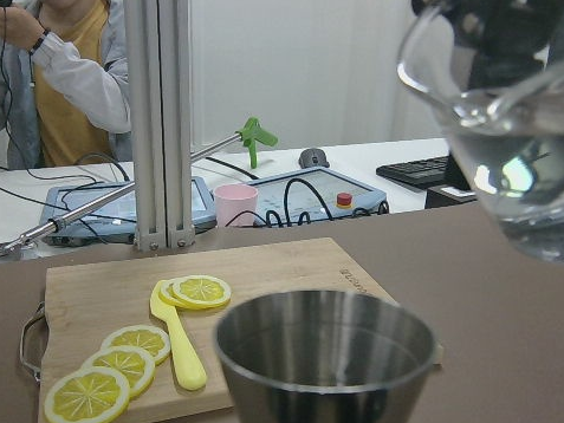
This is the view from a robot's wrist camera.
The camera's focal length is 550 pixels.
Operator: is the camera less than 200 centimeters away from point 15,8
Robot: yes
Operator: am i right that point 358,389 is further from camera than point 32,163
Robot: no
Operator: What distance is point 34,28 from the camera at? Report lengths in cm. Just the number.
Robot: 102.6
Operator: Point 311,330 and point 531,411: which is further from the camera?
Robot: point 531,411
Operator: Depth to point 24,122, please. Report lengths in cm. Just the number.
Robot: 127.4
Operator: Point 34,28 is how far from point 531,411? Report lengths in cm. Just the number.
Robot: 101.7
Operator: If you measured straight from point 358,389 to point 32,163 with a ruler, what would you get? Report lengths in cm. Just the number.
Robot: 135.0
